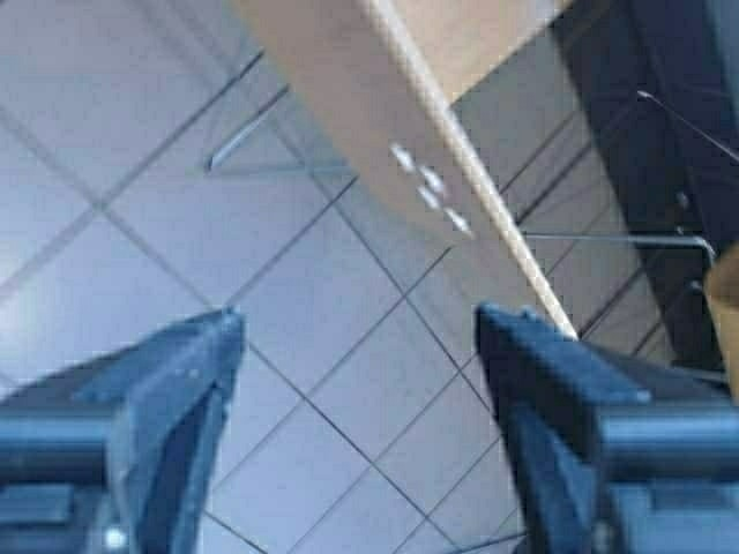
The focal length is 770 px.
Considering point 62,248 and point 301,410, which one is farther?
point 301,410

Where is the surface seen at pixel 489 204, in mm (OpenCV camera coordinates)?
(63, -51, 408)

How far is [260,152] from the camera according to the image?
1209 mm

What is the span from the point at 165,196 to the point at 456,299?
0.671 metres

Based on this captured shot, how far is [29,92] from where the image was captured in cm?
99.0

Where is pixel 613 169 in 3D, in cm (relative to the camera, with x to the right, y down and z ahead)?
(52.1, -28.0, 164.0)

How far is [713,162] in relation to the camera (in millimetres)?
1651

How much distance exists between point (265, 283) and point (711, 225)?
3.715 ft

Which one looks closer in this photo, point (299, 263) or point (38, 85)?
point (38, 85)

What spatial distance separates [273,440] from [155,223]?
0.506 meters

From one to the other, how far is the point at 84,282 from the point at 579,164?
3.261 feet

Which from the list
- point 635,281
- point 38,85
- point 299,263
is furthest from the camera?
point 635,281

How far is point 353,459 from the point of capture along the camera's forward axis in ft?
5.240

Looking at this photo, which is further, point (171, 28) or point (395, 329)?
point (395, 329)

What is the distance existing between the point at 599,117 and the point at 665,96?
16.4 centimetres

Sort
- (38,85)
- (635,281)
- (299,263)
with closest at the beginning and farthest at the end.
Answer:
(38,85) → (299,263) → (635,281)

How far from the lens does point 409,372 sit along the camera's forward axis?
62.44 inches

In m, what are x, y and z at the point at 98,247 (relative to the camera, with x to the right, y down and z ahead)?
(-0.397, -0.077, 1.123)

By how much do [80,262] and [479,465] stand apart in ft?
3.593

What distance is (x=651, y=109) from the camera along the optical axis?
1629mm

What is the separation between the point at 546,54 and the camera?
4.664ft

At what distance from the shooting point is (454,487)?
1819 mm

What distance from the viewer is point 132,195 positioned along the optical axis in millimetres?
1120
